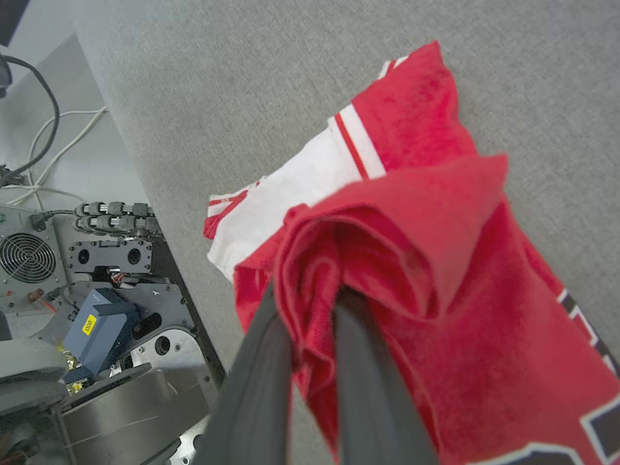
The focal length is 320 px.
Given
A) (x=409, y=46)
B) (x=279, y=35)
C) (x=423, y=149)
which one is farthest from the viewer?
(x=279, y=35)

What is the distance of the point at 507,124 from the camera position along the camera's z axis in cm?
16.9

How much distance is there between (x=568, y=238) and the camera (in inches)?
6.09

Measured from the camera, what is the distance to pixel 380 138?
0.162 metres

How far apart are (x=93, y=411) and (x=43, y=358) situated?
0.501ft

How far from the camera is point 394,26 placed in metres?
0.195

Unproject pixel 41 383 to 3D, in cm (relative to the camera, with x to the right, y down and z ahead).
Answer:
(-19.4, 10.9, 22.1)

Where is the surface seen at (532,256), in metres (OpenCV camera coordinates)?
(0.109, 0.011, 0.153)

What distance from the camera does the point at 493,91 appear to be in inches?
6.84

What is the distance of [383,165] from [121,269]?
1.592 ft

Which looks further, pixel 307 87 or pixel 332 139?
pixel 307 87

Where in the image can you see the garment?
(466, 310)

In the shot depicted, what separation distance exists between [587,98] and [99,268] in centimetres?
61.1

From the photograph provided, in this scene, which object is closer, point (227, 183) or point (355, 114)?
point (355, 114)

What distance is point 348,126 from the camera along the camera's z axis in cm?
16.7

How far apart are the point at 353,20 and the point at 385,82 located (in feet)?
0.243

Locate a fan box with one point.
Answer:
(28, 258)

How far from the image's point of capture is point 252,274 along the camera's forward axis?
12.4cm

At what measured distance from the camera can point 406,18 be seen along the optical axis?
194 millimetres
